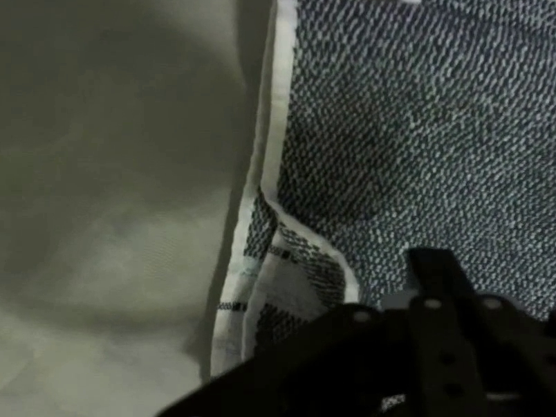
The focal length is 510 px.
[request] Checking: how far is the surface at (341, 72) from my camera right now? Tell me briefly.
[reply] 8.5in or so.
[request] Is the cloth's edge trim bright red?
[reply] No, the trim is white.
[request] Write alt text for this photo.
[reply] A dark, textured cloth with white edges lies with one corner folded over on a pale surface, with a black gripper in front.
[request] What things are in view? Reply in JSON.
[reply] ["dark textured cloth with white edges", "pale surface", "black gripper"]
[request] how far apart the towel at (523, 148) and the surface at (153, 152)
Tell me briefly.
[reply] ~6.7in
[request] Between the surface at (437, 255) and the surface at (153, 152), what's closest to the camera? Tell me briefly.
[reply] Looks like the surface at (437, 255).
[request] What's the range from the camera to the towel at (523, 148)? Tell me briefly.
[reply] The camera is 8.6in from the towel at (523, 148).
